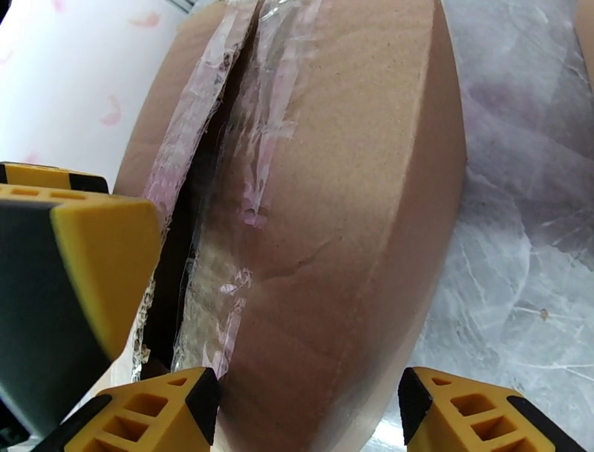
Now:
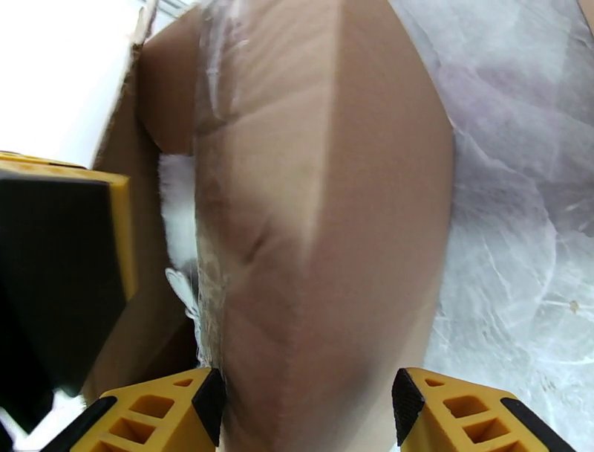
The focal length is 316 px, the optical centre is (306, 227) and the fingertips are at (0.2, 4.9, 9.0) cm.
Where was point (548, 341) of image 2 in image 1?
[518, 345]
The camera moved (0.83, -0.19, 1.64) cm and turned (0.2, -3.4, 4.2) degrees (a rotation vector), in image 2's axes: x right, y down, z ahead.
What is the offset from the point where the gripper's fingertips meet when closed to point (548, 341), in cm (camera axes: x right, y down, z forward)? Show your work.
In image 1: (518, 345)
Lens distortion: small
Corrected for the turn = (518, 345) rotated by (-0.2, 3.4, -4.2) degrees = (555, 334)
Parallax in x = 555 - 548 = 7 px, too small to triangulate
Estimated depth ≈ 14.2 cm
Right of the camera ≈ 15.6 cm
Down from the camera ≈ 7.4 cm
Offset = (right, down, depth) - fingertips = (15.6, 7.4, 14.2) - (0.2, 4.9, 9.0) = (15.4, 2.5, 5.2) cm
Between the fingers? no
